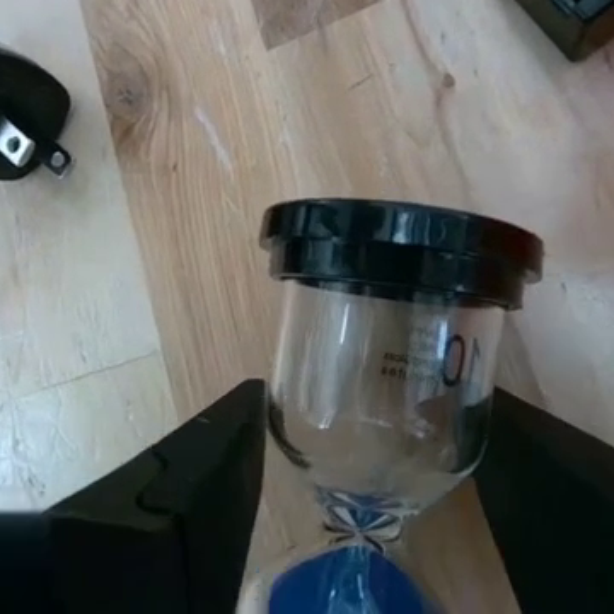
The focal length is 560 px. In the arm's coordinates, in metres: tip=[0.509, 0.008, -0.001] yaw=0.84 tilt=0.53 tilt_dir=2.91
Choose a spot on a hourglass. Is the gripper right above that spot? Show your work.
Hourglass: at (391, 367)
Spot straight below the gripper: (368, 403)
Offset right in the picture ≈ 0.008 m
Offset up in the picture ≈ 0.007 m
Picture right, in the arm's axes = (cos(yaw), sin(yaw)) = (cos(0.84), sin(0.84)) = (0.667, 0.745)
Picture up, in the arm's axes = (-sin(yaw), cos(yaw)) = (-0.745, 0.667)
Move = offset right × picture right + offset up × picture up = 0.008 × (0.667, 0.745) + 0.007 × (-0.745, 0.667) = (0.000, 0.011) m
New position = tip + move = (0.509, 0.008) + (0.000, 0.011) = (0.509, 0.019) m
Length of the move = √(0.000² + 0.011²) = 0.011 m
Lined up (within 0.02 m)? 0.011 < 0.02, so yes
